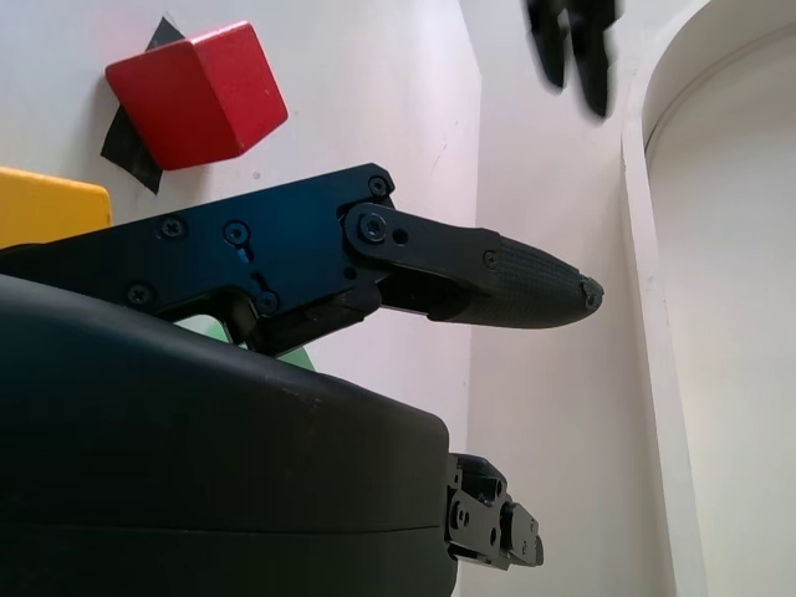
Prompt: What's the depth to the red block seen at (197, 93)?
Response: The camera is 195 mm from the red block seen at (197, 93).

